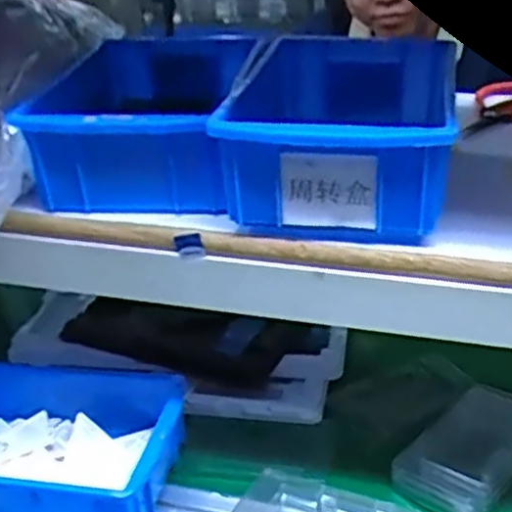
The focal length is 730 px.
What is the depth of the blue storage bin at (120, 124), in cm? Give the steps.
Edges: (43, 206), (260, 39)
Real size ≈ 18.4 cm
Size in pixels = sqrt((260 - 43)^2 + (206 - 39)^2) = 274 px
Depth = focal length * real size / size in pixels = 730 * 18.4 / 274 = 49.0 cm
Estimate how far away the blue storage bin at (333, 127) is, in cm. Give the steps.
Edges: (207, 130), (459, 130)
Real size ≈ 16.2 cm
Size in pixels = 459 - 207 = 252 px
Depth = focal length * real size / size in pixels = 730 * 16.2 / 252 = 46.9 cm
